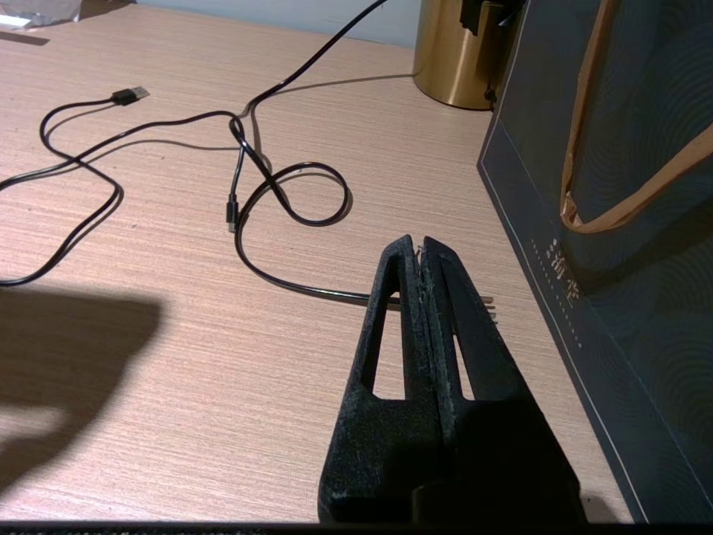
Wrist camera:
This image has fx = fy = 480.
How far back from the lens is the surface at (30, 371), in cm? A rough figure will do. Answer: It's roughly 28 cm from the lens.
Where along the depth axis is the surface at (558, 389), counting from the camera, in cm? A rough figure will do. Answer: The surface at (558, 389) sits about 29 cm away.
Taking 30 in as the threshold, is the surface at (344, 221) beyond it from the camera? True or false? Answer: False.
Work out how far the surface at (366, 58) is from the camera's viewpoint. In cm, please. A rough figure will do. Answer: Somewhere near 53 cm.
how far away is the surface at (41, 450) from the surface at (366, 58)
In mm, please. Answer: Close to 465 mm.
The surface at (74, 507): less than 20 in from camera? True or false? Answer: True.
